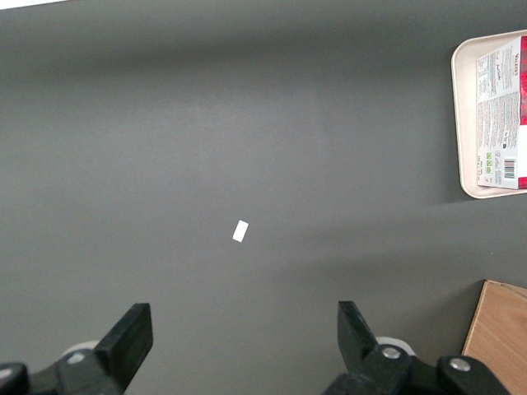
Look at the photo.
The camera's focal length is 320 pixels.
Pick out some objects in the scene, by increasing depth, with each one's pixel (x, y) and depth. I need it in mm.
- white red product box: [501, 86], 465 mm
- white plastic tray: [465, 56], 519 mm
- small white paper piece: [241, 228], 576 mm

